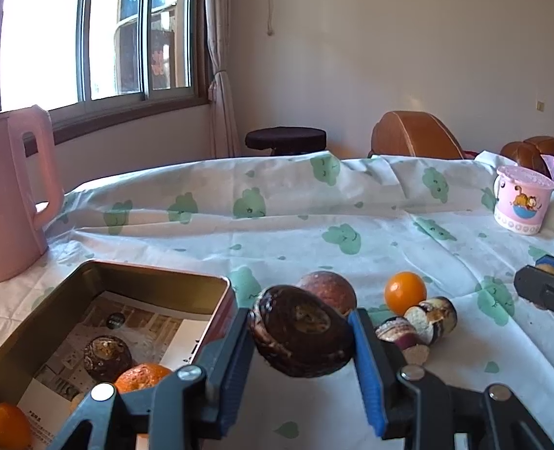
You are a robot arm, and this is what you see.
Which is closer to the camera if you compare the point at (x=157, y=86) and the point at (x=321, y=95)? the point at (x=157, y=86)
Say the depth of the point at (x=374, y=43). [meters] approx. 2.00 m
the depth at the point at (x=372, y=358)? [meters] approx. 0.08 m
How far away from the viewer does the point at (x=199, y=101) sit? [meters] approx. 2.08 m
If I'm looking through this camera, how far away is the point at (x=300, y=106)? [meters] approx. 2.37 m
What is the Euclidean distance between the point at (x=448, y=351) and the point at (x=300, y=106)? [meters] approx. 2.45 m
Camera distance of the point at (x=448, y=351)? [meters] approx. 0.18 m
